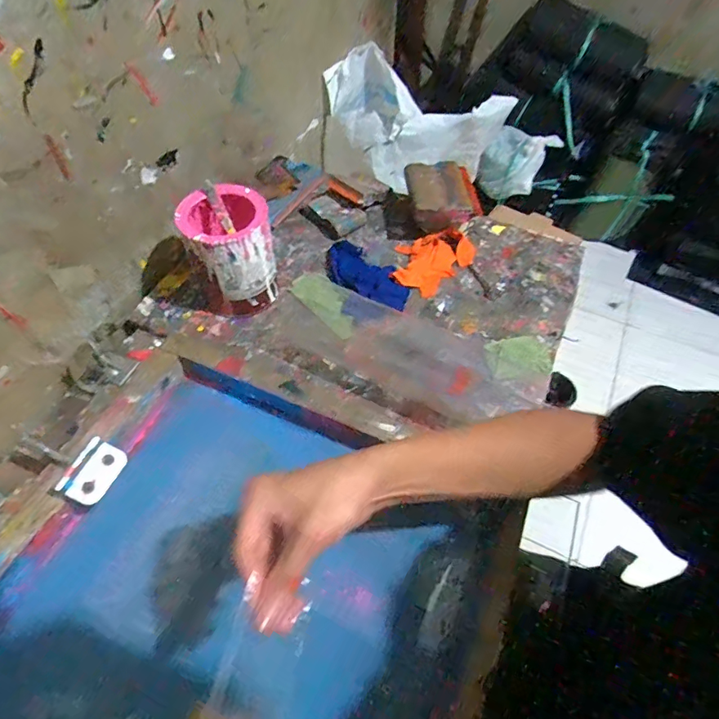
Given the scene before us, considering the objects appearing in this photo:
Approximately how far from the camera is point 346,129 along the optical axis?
0.953m

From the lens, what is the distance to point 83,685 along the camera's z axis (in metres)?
0.411

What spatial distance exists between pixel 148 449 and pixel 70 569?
0.137m

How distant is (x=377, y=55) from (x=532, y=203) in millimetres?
1030

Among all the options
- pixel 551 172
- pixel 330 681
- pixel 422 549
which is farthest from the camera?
pixel 551 172

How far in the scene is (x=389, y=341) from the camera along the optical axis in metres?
0.617

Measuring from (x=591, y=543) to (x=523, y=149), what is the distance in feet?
4.807

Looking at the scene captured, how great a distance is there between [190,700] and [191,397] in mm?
316

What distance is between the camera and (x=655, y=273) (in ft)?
5.273

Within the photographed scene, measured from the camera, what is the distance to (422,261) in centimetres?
71.6

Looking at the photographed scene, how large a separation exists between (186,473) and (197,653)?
17.9cm

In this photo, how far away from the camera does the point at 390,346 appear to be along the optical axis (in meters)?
0.613

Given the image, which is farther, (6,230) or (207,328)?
(207,328)

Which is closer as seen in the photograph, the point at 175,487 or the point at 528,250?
the point at 175,487

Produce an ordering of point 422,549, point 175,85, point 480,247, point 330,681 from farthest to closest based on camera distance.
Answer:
1. point 480,247
2. point 175,85
3. point 422,549
4. point 330,681

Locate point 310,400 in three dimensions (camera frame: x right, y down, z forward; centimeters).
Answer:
(-5.5, 4.7, 53.3)

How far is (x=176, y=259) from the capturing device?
681 millimetres

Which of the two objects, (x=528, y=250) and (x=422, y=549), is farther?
(x=528, y=250)

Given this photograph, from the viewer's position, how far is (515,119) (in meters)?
1.543

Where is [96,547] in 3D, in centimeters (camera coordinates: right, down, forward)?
(-26.8, 19.1, 47.5)

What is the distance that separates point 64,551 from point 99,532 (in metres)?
0.033

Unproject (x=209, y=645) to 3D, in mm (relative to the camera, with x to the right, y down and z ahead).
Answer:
(-136, 260, 423)

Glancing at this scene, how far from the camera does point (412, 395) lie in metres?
0.579
